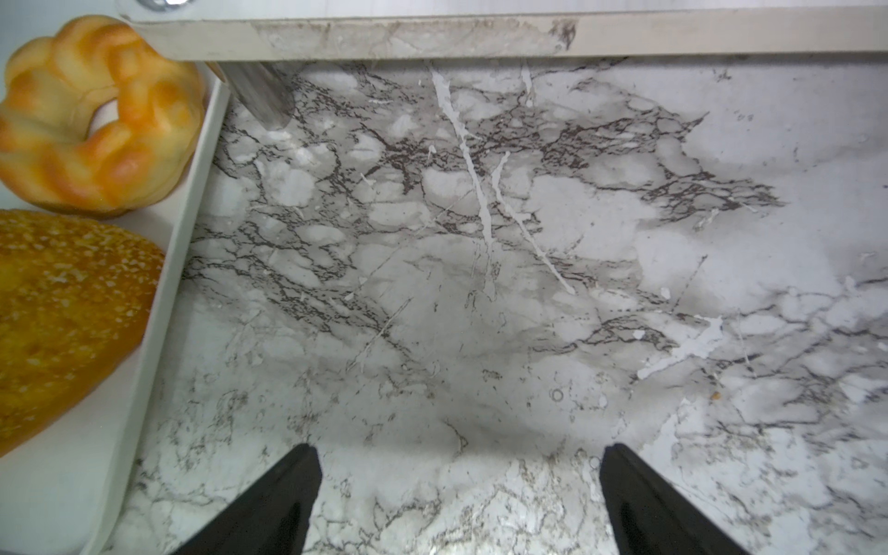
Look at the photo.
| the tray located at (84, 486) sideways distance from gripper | left: 0.17 meters |
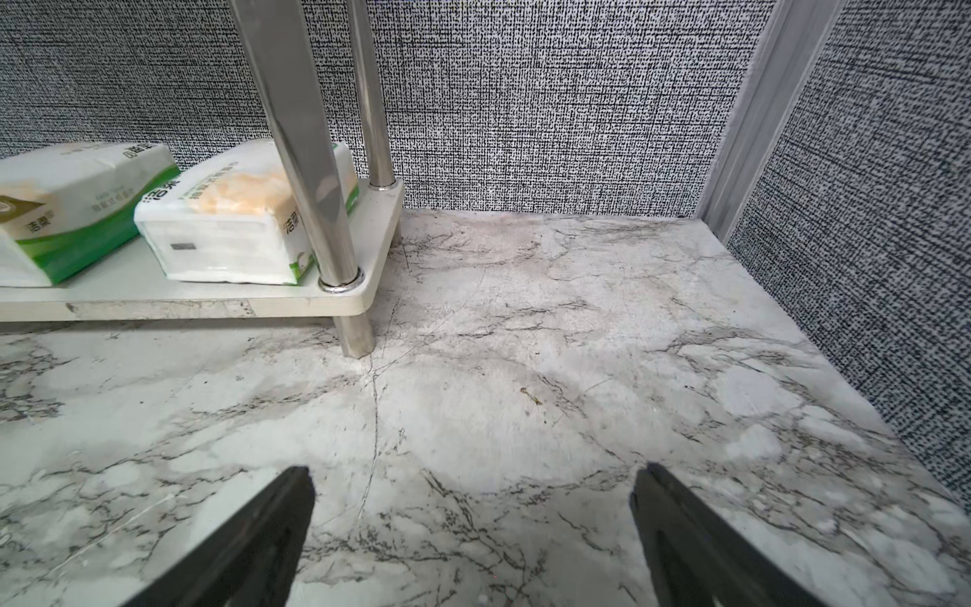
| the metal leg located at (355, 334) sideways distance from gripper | left: 0.09 meters |
